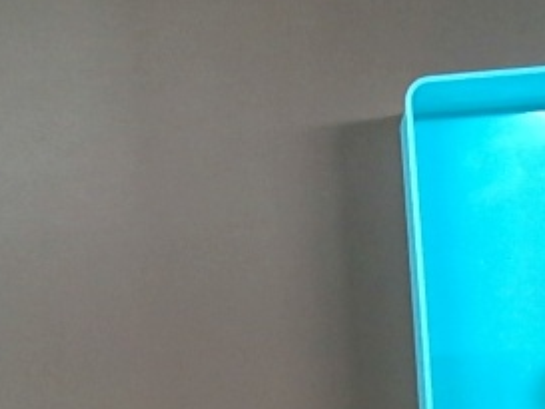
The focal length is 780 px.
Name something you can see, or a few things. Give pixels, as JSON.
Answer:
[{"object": "blue bin", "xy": [412, 298]}]

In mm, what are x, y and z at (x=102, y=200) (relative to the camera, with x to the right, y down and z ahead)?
(-133, -3, 604)

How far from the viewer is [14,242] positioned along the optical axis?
60.6 centimetres

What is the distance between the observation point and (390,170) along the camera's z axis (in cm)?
59.7

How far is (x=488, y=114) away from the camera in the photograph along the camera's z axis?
1.955 feet

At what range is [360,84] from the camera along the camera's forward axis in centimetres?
59.9

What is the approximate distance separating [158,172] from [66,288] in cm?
11.7

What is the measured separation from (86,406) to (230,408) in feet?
0.376

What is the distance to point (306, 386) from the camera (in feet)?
1.951

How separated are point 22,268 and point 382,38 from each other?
332 millimetres

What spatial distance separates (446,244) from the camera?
595 mm

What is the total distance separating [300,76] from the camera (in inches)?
23.65

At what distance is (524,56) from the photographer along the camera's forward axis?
0.595 meters

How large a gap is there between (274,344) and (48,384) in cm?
18.3

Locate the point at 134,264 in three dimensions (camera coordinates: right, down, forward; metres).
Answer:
(-0.108, 0.047, 0.602)
